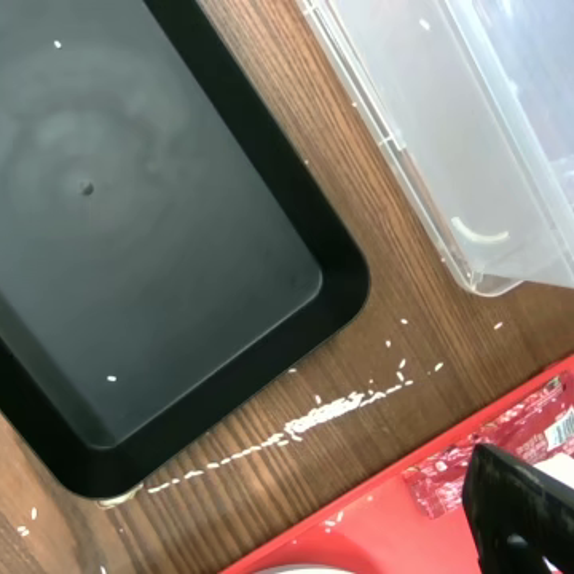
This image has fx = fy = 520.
the black tray at x=42, y=145 left/right of gripper ... Left
end effector tip to the red wrapper at x=544, y=428 distance ... 32.0 centimeters
TCP to the black tray at x=42, y=145 along tool axis ... 20.9 centimeters
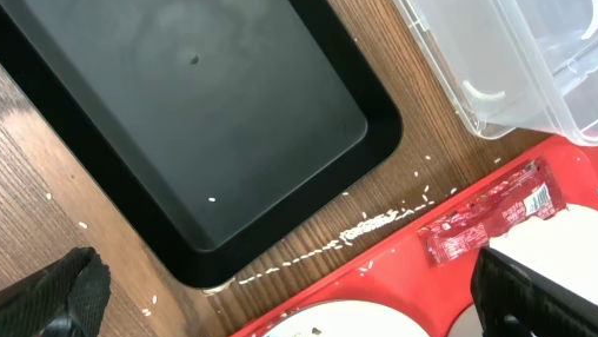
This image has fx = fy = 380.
the red wrapper at x=523, y=196 left/right of gripper ... Right
end effector tip to the black tray at x=160, y=27 distance ... 23.0 centimeters
TCP to the red wrapper at x=523, y=196 along tool axis ... 19.4 centimeters
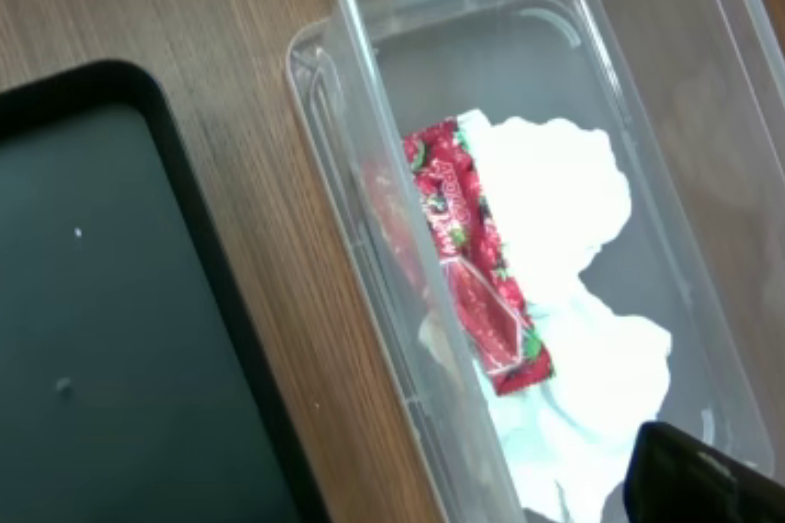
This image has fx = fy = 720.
the black tray at x=1, y=286 left/right of gripper ... Left
end effector tip to the red wrapper at x=489, y=302 distance ... 26.9 centimeters
TCP to the black tray at x=1, y=286 along tool axis ... 22.4 centimeters
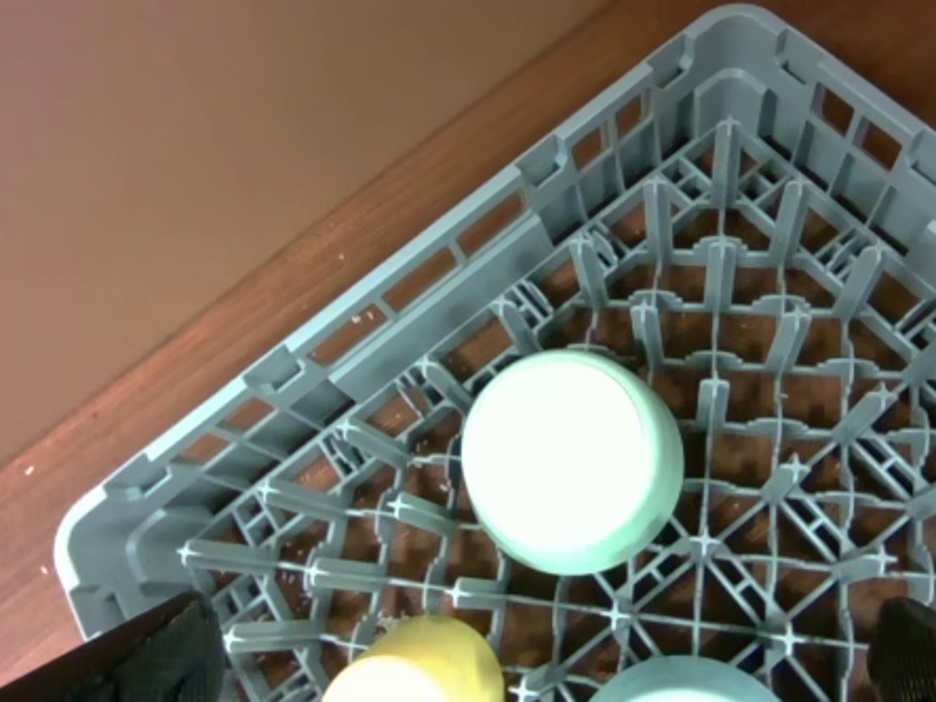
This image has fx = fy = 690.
the grey rack at x=736, y=245 left/right of gripper ... Right
TCP to the grey rack at x=736, y=245 along tool axis ... 33.6 centimeters
